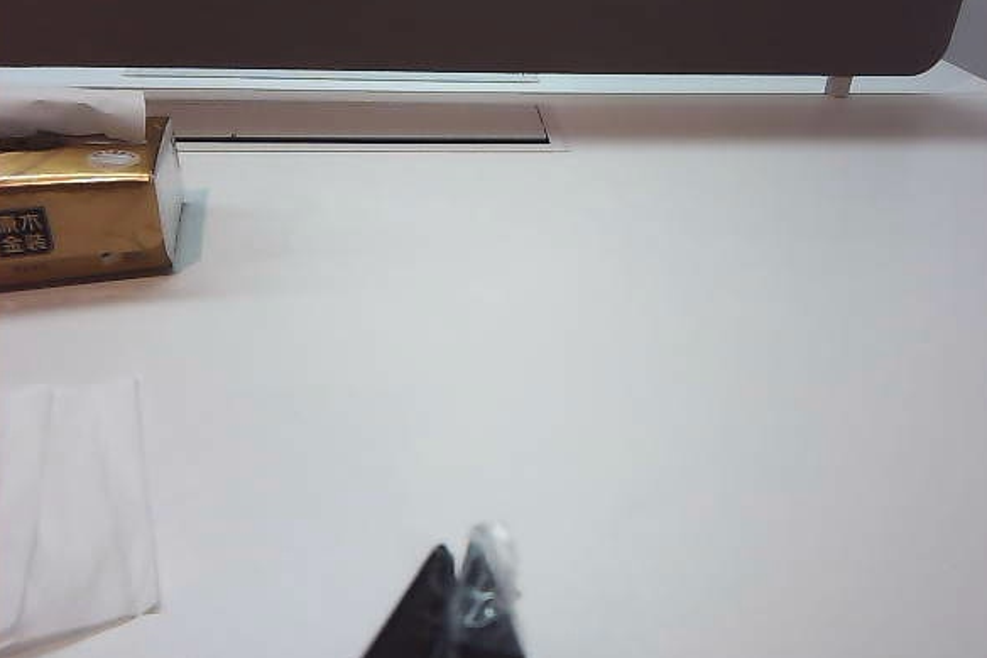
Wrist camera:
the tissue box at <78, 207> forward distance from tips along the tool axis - 28.7 cm.
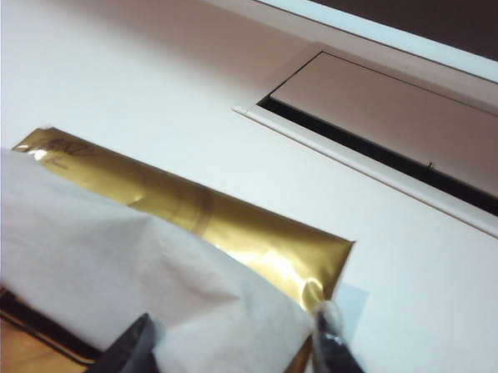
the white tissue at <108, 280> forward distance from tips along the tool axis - 2.5 cm.
